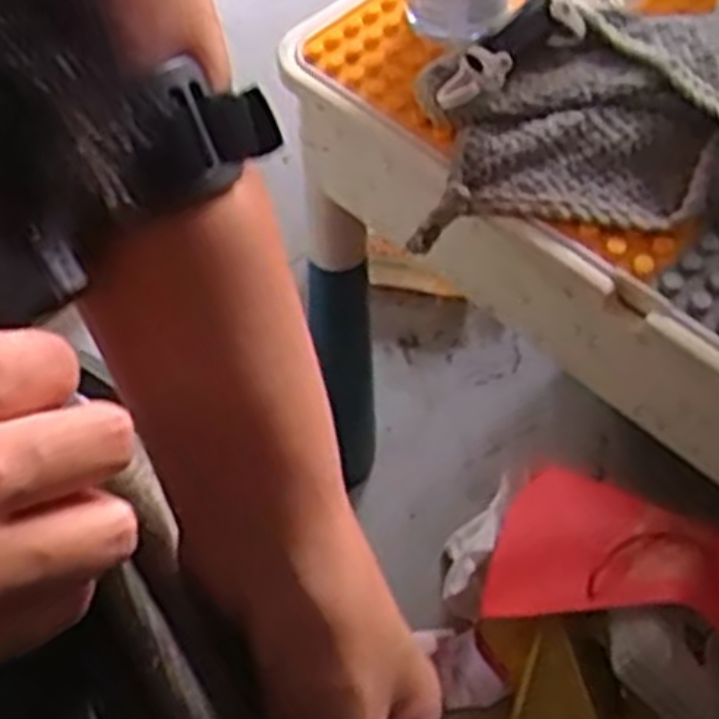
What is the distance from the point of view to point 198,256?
277 millimetres

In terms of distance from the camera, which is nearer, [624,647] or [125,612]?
[125,612]

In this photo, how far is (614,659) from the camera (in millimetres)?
750

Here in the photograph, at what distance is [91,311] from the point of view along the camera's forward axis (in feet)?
0.96

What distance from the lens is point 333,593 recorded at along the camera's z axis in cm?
28.8

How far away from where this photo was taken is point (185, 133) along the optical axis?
0.878ft

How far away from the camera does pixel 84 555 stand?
0.780 feet

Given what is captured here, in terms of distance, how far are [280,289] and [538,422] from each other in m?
0.74

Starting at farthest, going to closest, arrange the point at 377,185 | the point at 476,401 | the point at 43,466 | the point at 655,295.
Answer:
the point at 476,401 > the point at 377,185 > the point at 655,295 > the point at 43,466

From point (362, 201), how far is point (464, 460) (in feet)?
1.41

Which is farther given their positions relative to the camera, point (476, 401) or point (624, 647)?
point (476, 401)

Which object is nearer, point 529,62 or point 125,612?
point 125,612

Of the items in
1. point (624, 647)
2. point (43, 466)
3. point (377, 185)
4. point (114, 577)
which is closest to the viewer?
point (43, 466)

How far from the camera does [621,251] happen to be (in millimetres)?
503

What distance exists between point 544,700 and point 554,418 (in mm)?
291

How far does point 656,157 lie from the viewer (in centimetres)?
51.2

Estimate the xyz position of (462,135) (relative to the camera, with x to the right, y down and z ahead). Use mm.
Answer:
(53, -117, 532)

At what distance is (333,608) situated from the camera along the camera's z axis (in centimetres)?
28.8

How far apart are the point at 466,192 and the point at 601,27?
0.403ft

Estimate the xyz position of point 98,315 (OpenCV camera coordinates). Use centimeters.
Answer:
(-7.4, -1.3, 29.1)

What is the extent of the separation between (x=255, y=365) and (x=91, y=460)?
6.1cm

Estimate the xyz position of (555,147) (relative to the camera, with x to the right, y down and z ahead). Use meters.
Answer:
(0.100, -0.108, 0.519)

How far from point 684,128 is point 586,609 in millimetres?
376
